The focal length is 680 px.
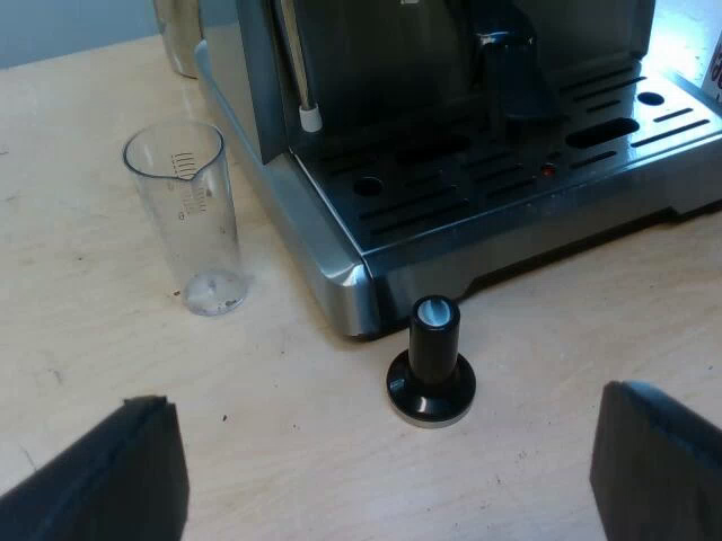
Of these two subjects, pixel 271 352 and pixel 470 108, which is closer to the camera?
pixel 271 352

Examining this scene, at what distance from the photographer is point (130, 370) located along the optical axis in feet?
1.326

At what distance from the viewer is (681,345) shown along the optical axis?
0.408 meters

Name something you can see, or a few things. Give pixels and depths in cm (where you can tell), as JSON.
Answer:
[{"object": "espresso machine", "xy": [451, 124], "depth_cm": 47.2}, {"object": "tamper", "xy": [430, 363], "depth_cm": 35.2}, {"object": "thin steam wand", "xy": [300, 68], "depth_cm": 40.3}, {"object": "slotted metal drip tray", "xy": [496, 169], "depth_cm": 43.8}, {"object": "clear measuring glass", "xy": [192, 220]}]

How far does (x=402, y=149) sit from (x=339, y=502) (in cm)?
23.1

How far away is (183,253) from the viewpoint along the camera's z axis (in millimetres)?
393

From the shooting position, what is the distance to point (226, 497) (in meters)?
0.348

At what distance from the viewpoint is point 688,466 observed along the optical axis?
0.089 meters

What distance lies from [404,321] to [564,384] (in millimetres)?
101

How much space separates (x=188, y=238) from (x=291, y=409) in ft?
0.367

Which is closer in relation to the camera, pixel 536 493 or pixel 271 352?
pixel 536 493

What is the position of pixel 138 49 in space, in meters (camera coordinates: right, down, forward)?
(-0.224, -0.231, 0.666)

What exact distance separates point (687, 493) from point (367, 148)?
386 millimetres

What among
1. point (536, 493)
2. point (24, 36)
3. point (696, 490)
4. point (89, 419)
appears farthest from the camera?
point (24, 36)

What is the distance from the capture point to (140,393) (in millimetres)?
393

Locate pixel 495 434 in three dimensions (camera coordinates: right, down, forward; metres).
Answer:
(0.068, 0.079, 0.369)

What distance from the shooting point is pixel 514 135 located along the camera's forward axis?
0.789ft

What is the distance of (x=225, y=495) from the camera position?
13.74 inches
